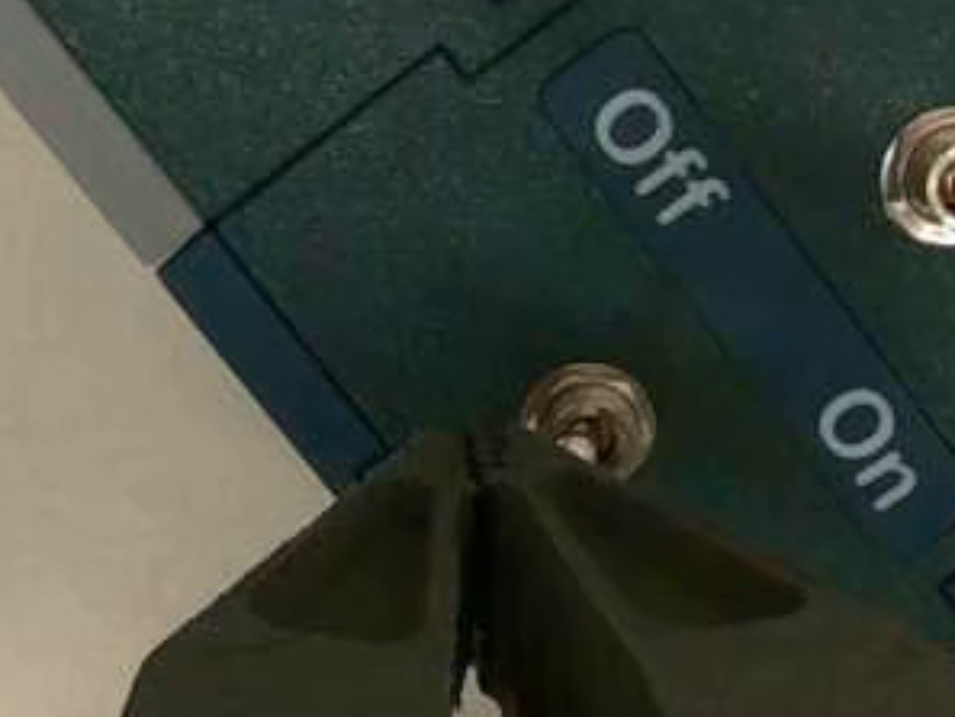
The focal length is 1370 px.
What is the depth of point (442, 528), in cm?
10.7
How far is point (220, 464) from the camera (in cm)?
27.9
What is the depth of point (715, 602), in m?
0.092
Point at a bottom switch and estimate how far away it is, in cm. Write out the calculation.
Location: (590, 409)
Opposite edges: (531, 384), (654, 441)
Apparent size = √((654 - 531)² + (441 - 384)²) = 136 px
Real size ≈ 1.7 cm
Distance = focal length · real size / apparent size = 1370 · 1.7 / 136 = 17.1 cm
